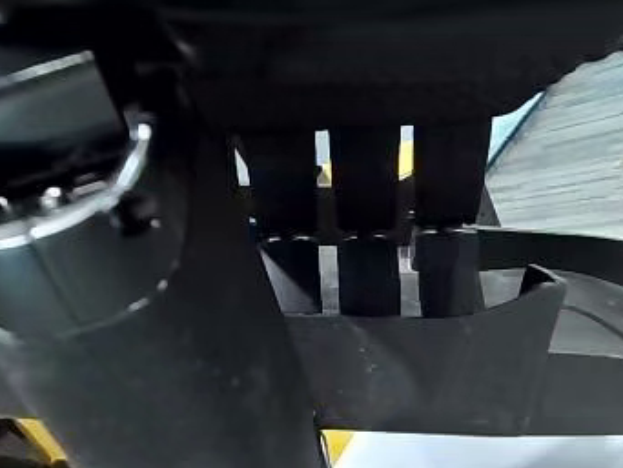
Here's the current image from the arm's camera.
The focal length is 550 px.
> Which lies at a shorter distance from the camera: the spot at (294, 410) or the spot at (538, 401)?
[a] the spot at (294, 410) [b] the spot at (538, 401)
[a] the spot at (294, 410)
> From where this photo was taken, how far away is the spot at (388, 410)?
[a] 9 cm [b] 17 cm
[a] 9 cm
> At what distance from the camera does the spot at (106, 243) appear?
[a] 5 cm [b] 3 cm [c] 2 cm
[a] 5 cm
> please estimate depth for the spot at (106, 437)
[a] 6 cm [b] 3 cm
[a] 6 cm
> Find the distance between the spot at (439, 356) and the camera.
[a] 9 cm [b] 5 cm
[a] 9 cm
